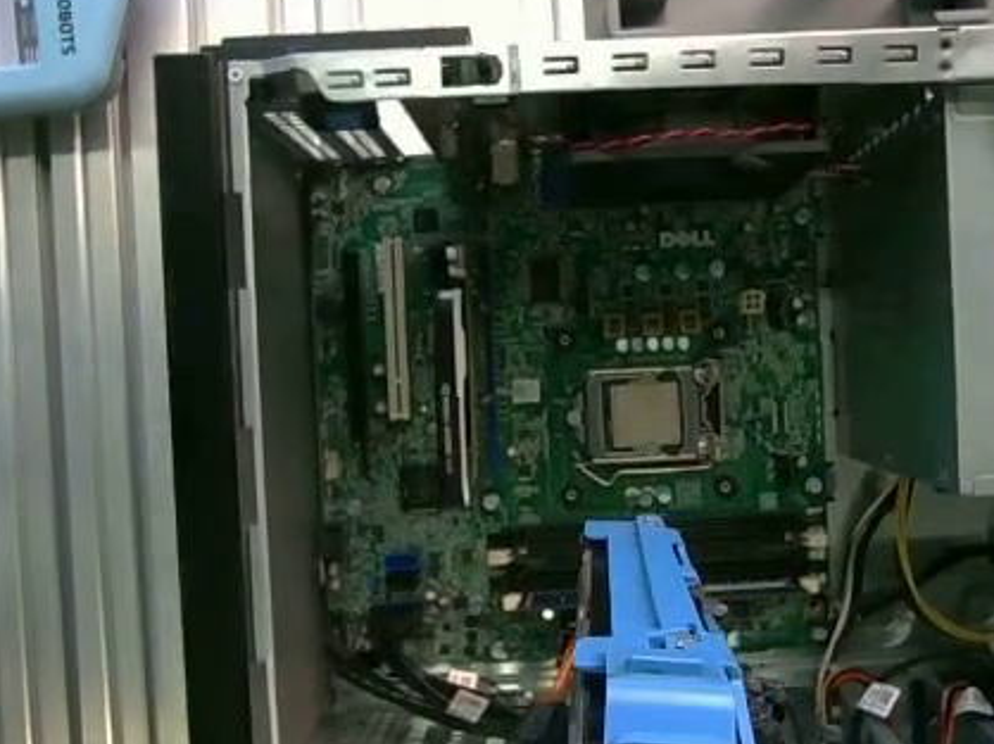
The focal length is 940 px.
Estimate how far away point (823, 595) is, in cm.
45.5
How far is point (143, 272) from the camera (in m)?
0.46
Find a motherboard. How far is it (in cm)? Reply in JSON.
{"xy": [550, 352], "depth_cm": 45.4}
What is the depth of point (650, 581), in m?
0.19
